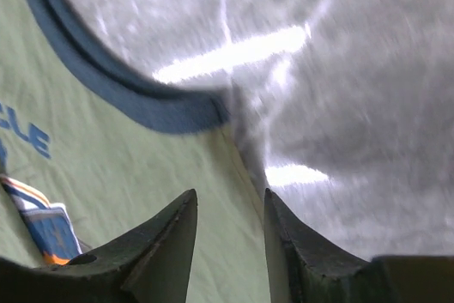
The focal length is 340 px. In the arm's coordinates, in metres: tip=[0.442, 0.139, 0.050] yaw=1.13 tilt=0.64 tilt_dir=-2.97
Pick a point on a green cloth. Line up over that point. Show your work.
Green cloth: at (115, 171)
Spot straight below the gripper: (258, 168)
Gap right in the picture ≈ -0.099 m
Gap up in the picture ≈ -0.017 m
Picture right, in the arm's axes = (cos(yaw), sin(yaw)) = (cos(1.13), sin(1.13)) = (0.427, 0.904)
Picture up, in the arm's axes = (-sin(yaw), cos(yaw)) = (-0.904, 0.427)
Move = gap right * picture right + gap up * picture up = -0.099 * (0.427, 0.904) + (-0.017) * (-0.904, 0.427) = (-0.027, -0.097) m
Goal = tip + move = (0.442, 0.139) + (-0.027, -0.097) = (0.415, 0.042) m
Distance to move = sqrt((-0.027)^2 + (-0.097)^2) = 0.101 m
Lined up before moving (within 0.02 m)? 0.101 >= 0.02, so no
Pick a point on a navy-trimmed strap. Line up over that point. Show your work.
Navy-trimmed strap: at (164, 108)
Spot straight below the gripper: (258, 168)
Gap right in the picture ≈ -0.054 m
Gap up in the picture ≈ 0.029 m
Picture right, in the arm's axes = (cos(yaw), sin(yaw)) = (cos(1.13), sin(1.13)) = (0.427, 0.904)
Picture up, in the arm's axes = (-sin(yaw), cos(yaw)) = (-0.904, 0.427)
Move = gap right * picture right + gap up * picture up = -0.054 * (0.427, 0.904) + 0.029 * (-0.904, 0.427) = (-0.049, -0.036) m
Goal = tip + move = (0.442, 0.139) + (-0.049, -0.036) = (0.393, 0.103) m
Distance to move = sqrt((-0.049)^2 + (-0.036)^2) = 0.061 m
Lined up before moving (within 0.02 m)? 0.061 >= 0.02, so no
